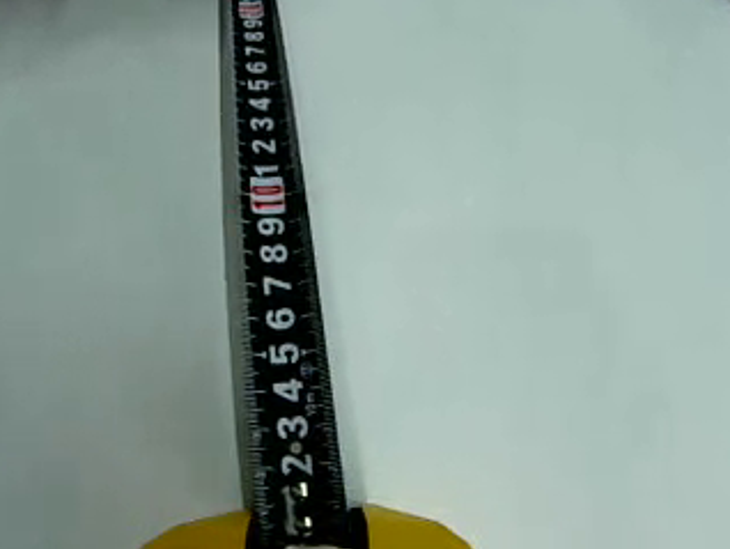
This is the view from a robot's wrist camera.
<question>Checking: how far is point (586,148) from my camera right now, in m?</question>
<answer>0.189</answer>
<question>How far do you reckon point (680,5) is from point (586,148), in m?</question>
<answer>0.209</answer>
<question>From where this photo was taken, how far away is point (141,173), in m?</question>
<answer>0.160</answer>
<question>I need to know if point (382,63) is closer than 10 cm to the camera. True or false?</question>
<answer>False.</answer>
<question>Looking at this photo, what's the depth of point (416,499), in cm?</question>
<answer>13.3</answer>
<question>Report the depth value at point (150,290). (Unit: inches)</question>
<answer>5.7</answer>
